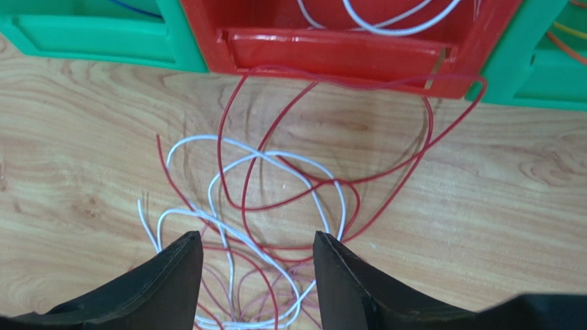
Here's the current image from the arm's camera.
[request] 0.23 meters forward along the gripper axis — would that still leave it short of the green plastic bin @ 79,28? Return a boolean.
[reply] False
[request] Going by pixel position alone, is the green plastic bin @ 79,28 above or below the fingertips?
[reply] Above
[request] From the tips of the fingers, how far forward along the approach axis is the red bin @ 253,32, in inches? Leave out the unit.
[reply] 2.9
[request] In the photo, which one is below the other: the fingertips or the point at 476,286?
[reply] The point at 476,286
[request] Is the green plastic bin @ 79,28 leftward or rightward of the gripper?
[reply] left
